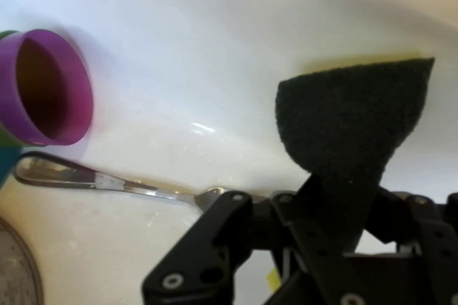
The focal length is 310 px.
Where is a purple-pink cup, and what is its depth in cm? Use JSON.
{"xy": [80, 102], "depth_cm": 24.0}
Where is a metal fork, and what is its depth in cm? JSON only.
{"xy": [139, 188], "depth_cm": 23.9}
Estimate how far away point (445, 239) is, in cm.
9.3
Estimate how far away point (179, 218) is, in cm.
24.0
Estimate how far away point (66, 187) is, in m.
0.234
